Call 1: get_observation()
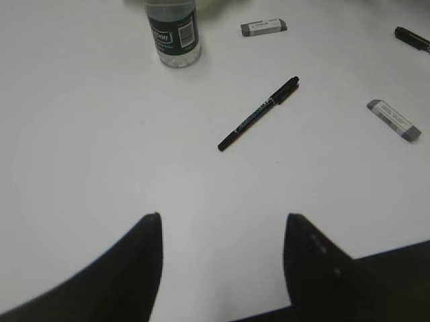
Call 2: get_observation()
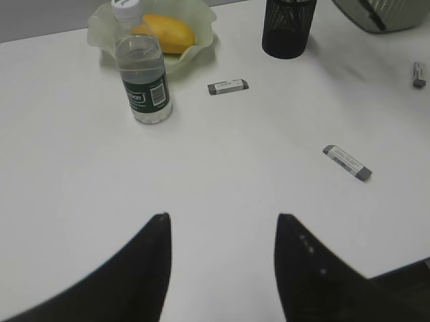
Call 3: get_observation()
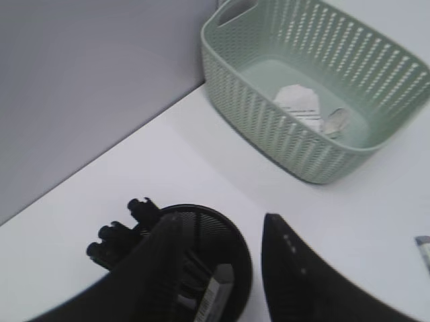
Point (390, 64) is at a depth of 340mm.
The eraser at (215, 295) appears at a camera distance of 190mm.
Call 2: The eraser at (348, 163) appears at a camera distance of 426mm.
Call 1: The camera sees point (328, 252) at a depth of 89mm.
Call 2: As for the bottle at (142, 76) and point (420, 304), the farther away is the bottle at (142, 76).
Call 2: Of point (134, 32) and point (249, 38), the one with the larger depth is point (249, 38).
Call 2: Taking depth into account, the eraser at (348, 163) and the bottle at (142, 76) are 283mm apart.
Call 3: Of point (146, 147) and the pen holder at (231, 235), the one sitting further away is point (146, 147).
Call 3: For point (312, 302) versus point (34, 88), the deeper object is point (34, 88).
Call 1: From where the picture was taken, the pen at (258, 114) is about 389mm away.
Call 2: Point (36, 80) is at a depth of 547mm.
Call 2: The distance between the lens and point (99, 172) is 432mm.
